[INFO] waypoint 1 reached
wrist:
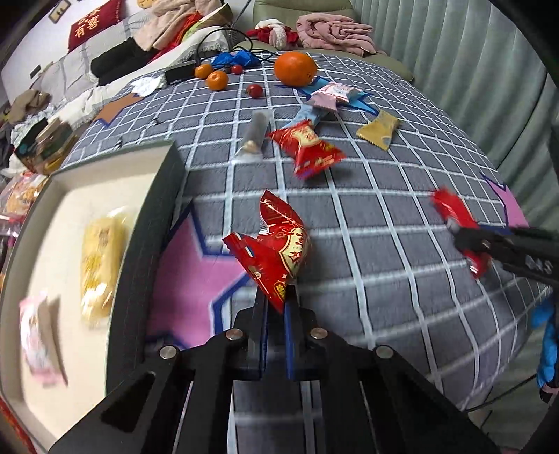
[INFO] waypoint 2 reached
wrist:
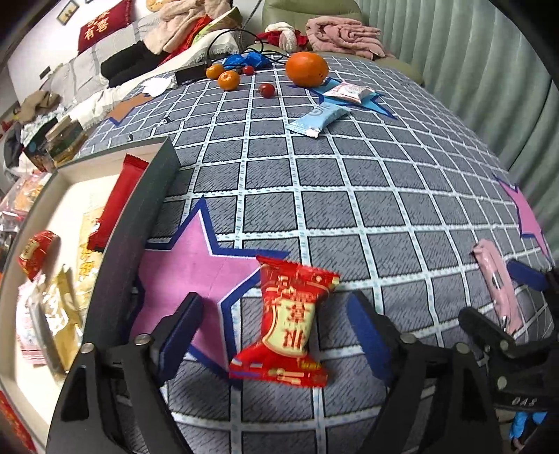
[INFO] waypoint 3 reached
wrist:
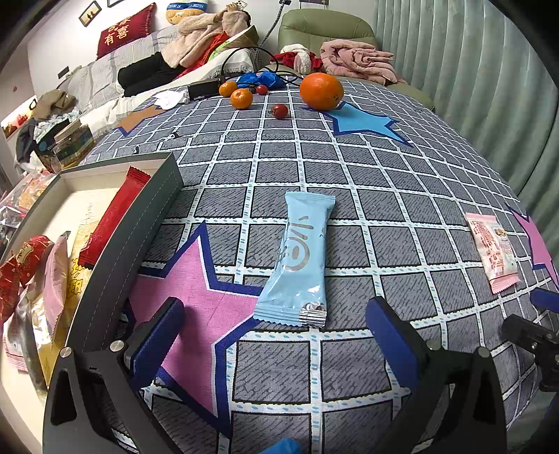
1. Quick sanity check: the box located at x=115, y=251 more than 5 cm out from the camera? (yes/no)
yes
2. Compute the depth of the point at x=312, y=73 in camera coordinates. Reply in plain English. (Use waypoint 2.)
24.3 cm, roughly.
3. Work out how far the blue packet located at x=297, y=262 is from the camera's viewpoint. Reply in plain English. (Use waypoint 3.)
About 11.4 cm.
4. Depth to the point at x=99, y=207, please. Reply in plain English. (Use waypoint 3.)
The depth is 15.9 cm.
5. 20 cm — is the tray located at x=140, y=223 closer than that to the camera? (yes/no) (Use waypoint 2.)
yes
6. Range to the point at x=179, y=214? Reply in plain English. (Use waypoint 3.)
Looks like 15.4 cm.
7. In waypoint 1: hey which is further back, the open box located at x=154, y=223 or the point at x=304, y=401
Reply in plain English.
The open box located at x=154, y=223 is further.
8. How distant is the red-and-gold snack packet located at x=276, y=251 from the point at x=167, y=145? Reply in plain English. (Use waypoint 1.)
Looks like 13.2 cm.
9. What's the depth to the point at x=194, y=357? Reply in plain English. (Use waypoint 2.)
Somewhere near 9.9 cm.
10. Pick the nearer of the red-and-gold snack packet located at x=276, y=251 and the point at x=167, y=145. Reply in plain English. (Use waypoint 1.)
The nearer one is the red-and-gold snack packet located at x=276, y=251.
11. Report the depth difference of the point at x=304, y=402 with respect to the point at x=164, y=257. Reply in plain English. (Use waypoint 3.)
Around -5.1 cm, I think.
